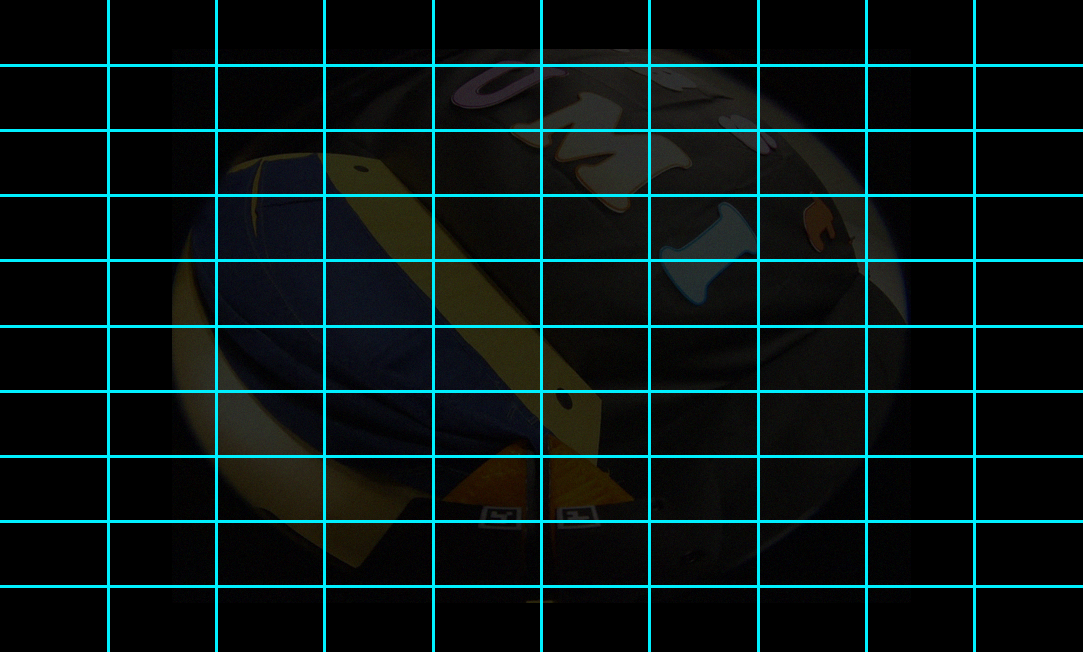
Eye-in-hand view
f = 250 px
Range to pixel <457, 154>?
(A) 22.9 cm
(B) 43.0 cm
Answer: B
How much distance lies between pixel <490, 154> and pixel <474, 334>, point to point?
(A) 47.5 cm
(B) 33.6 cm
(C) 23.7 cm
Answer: A
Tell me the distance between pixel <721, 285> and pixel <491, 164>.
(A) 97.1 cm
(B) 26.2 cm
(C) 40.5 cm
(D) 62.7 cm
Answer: D
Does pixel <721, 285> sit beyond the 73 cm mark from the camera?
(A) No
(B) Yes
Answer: A
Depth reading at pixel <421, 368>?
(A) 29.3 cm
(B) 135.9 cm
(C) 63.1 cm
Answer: A
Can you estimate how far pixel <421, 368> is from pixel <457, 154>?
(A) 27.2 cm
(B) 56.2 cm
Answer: B
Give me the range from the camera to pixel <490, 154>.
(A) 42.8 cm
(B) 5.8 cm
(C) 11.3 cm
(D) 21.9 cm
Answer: A
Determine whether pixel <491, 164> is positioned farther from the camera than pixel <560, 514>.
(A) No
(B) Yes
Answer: B
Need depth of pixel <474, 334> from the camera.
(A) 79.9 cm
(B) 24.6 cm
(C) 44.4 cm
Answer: C
